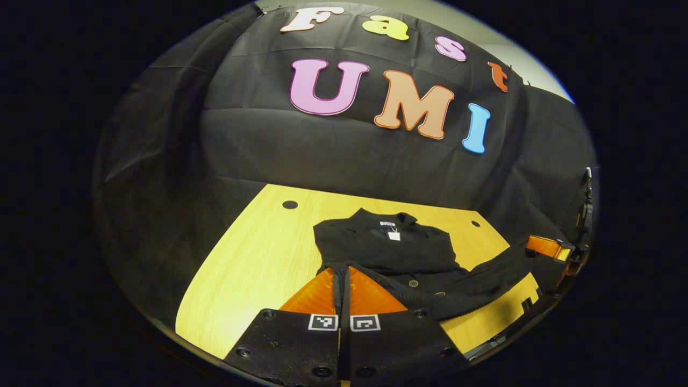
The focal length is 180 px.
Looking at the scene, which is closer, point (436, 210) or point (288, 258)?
point (288, 258)

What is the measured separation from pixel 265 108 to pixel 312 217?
0.518 meters

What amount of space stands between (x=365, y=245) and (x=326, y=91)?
61.8 cm

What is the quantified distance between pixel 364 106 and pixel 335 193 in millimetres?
424

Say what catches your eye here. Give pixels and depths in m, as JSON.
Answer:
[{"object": "tabletop", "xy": [290, 205], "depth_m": 0.525}, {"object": "black buttoned garment", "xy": [387, 250], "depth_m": 0.366}, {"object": "wooden table", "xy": [253, 258], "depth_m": 0.305}]

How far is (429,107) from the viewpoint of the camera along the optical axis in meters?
0.536

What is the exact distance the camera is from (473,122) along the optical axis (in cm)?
55.0

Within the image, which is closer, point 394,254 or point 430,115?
point 394,254

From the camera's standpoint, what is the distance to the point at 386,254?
35.1 cm

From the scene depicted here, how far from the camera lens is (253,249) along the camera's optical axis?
327 millimetres

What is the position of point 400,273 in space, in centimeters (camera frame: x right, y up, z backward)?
(11.9, -18.4, -30.9)

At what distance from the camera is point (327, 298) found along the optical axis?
0.088 metres

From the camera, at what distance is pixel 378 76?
490 mm

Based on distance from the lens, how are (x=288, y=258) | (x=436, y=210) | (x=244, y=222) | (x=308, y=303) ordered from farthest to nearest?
(x=436, y=210), (x=244, y=222), (x=288, y=258), (x=308, y=303)

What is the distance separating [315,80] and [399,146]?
451 millimetres

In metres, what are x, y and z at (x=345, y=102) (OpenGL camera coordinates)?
(0.007, 0.399, -0.551)

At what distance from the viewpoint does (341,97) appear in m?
0.542

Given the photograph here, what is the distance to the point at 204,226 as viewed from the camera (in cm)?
63.3
